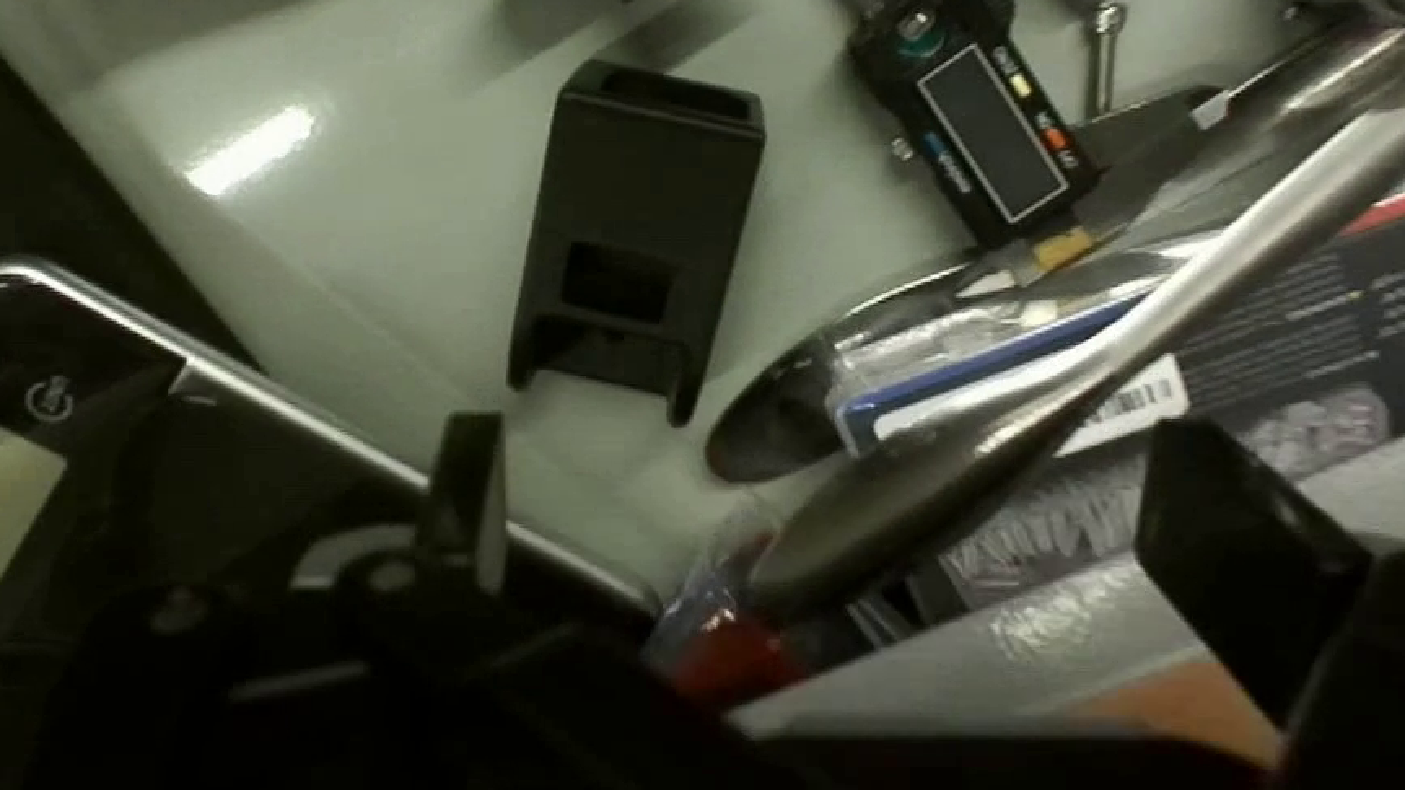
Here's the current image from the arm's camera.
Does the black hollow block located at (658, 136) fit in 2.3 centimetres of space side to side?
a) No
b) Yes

a)

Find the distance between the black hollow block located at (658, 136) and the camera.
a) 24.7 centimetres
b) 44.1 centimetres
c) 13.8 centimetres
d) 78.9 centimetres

a)

